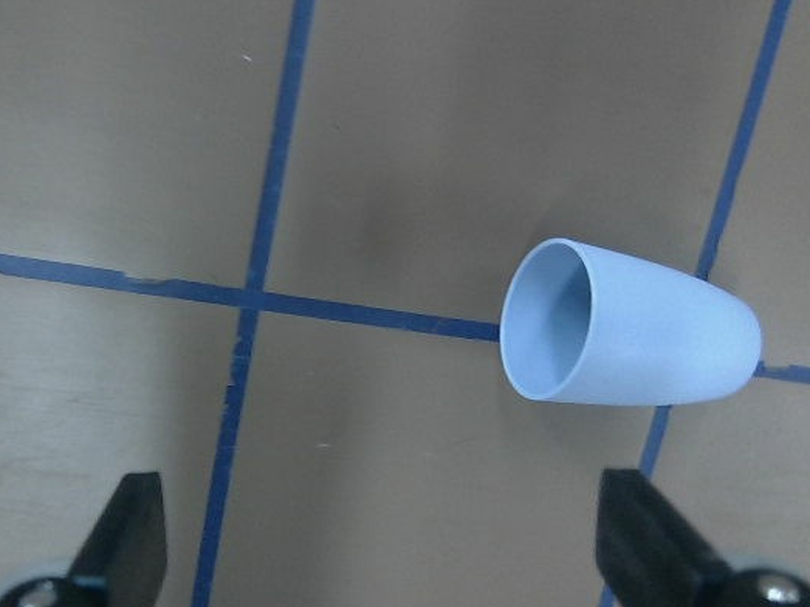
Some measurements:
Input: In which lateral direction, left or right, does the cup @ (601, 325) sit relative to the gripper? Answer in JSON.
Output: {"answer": "right"}
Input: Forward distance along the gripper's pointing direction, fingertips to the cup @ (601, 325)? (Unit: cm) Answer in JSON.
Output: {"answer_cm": 15.8}
